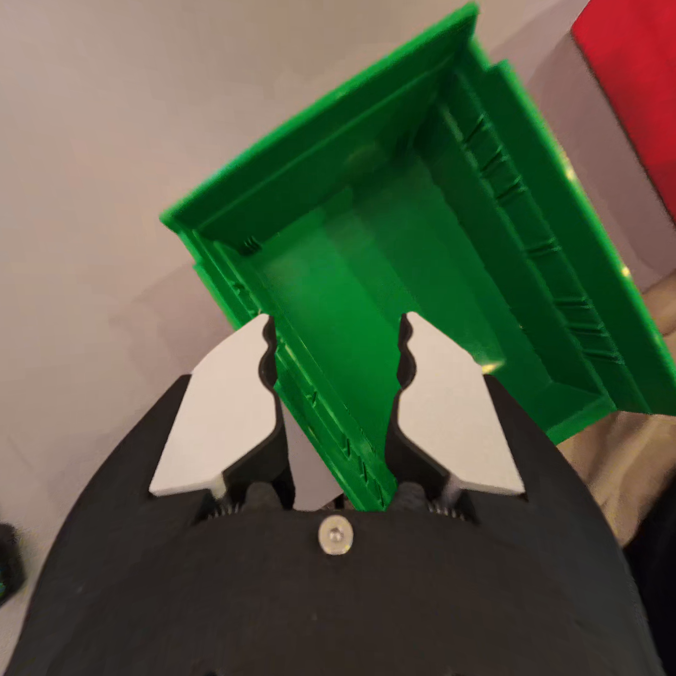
please estimate depth for the surface at (13, 486)
1) 28.2 centimeters 2) 49.4 centimeters 3) 16.1 centimeters
1
Which one is closer up, the surface at (552, 513) or the surface at (249, 282)?
1) the surface at (249, 282) 2) the surface at (552, 513)
2
what's the gap in depth from the surface at (521, 260) to the surface at (432, 179)
1) 1.5 centimeters 2) 0.3 centimeters 3) 3.3 centimeters 4) 0.7 centimeters
3
What's the distance from my viewpoint to the surface at (580, 346)?
1) 39.1 centimeters 2) 12.7 centimeters 3) 22.3 centimeters 4) 68.4 centimeters
3
the depth at the surface at (120, 161)?
1) 25.4 centimeters 2) 12.0 centimeters 3) 2.7 centimeters 4) 5.7 centimeters
1
I'd like to know the distance between the surface at (432, 179) and the surface at (120, 161).
1) 119.6 centimeters 2) 28.0 centimeters 3) 57.9 centimeters 4) 13.6 centimeters
2
